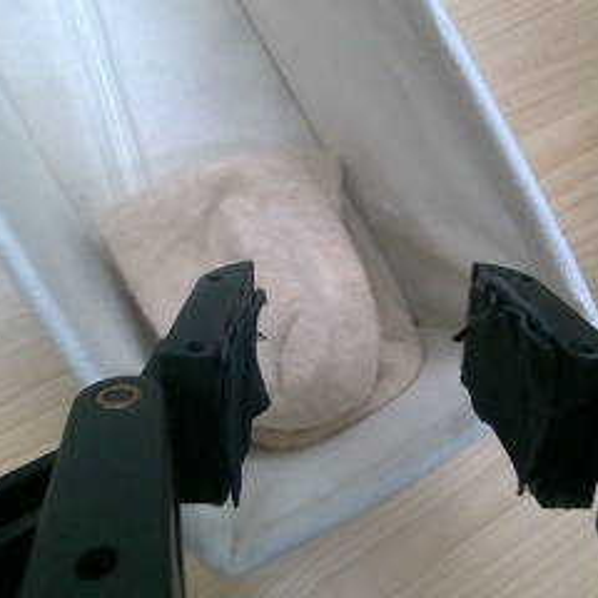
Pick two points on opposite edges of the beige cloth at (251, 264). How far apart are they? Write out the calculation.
Actual size ≈ 9.3 cm
Endpoints: (205, 167), (331, 432)
Size in the image = sqrt((331 - 205)^2 + (432 - 167)^2) = 293 px
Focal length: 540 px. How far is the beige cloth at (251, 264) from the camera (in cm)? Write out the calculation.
Distance from the camera = focal length * actual size / size in the image = 540 * 9.3 / 293 = 17.1 cm
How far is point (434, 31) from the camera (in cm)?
12.1
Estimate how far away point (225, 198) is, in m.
0.173
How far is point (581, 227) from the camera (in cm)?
24.9
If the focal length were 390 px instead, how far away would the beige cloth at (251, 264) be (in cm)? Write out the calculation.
Distance from the camera = focal length * actual size / size in the image = 390 * 9.3 / 293 = 12.4 cm
